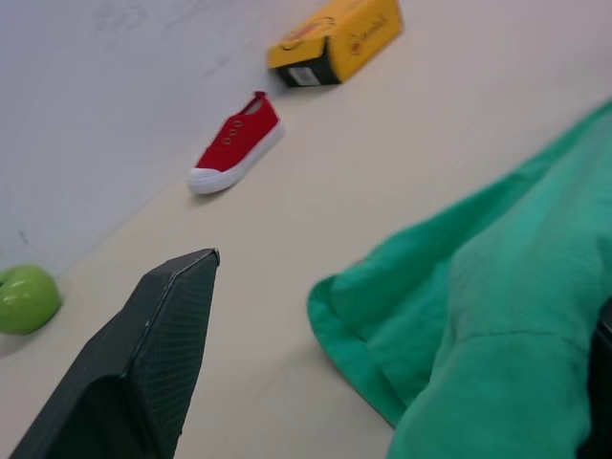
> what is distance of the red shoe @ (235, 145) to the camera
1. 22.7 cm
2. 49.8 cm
2
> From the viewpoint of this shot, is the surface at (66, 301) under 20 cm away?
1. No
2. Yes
1
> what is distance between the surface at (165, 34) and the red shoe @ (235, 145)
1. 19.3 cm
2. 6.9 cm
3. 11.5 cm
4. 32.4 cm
1
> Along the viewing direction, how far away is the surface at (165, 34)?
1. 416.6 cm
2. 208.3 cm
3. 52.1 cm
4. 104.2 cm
3
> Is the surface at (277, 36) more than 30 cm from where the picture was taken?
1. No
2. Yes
2
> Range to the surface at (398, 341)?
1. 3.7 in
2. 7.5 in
2
